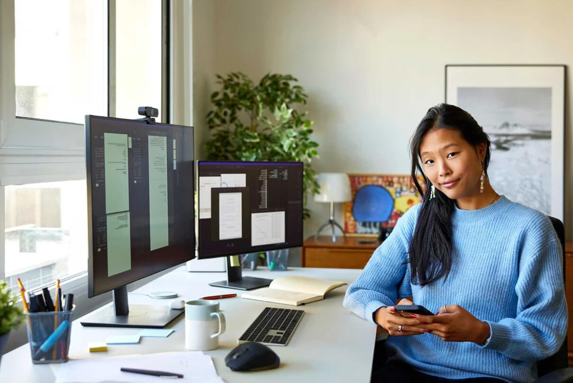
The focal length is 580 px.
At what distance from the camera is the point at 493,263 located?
157cm

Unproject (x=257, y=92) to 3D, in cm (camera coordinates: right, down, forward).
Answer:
(-18, -60, 353)

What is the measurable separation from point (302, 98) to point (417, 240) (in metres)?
2.25

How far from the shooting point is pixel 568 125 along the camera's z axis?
3640 millimetres

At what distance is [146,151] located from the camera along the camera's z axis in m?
1.57

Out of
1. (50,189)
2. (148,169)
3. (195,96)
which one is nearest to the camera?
(148,169)

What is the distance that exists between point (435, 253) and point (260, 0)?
8.96ft

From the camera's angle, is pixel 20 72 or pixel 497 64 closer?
pixel 20 72

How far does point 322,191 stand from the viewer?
11.8ft

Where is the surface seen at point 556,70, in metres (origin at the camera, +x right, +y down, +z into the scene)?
(1.68, -0.76, 3.61)

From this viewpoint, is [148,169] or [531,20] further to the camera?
[531,20]

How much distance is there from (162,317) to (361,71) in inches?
104

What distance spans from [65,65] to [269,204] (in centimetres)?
93

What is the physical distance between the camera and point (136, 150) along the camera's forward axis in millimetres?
1516

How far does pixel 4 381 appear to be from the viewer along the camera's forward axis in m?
1.11

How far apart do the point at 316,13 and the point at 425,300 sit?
2642 millimetres

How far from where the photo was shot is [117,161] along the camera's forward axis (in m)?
1.43

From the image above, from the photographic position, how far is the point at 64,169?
1.99 meters

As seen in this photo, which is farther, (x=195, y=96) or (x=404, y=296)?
(x=195, y=96)

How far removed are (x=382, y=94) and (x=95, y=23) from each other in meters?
2.01

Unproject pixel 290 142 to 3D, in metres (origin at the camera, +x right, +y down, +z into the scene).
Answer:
(0.02, -0.28, 3.37)

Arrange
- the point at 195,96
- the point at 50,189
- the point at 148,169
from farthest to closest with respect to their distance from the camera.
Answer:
the point at 195,96
the point at 50,189
the point at 148,169

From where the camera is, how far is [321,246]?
3.47 metres
